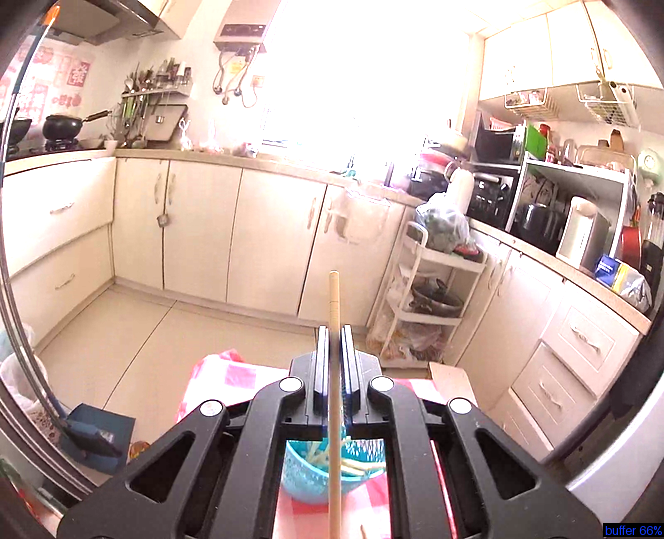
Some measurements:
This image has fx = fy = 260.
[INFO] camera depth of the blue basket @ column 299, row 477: 19 cm
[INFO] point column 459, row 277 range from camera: 116 cm
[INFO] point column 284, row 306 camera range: 125 cm
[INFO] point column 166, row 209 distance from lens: 99 cm
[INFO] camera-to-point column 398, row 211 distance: 110 cm
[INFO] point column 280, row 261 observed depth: 115 cm
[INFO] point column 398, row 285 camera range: 107 cm
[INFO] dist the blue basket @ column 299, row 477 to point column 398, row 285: 95 cm
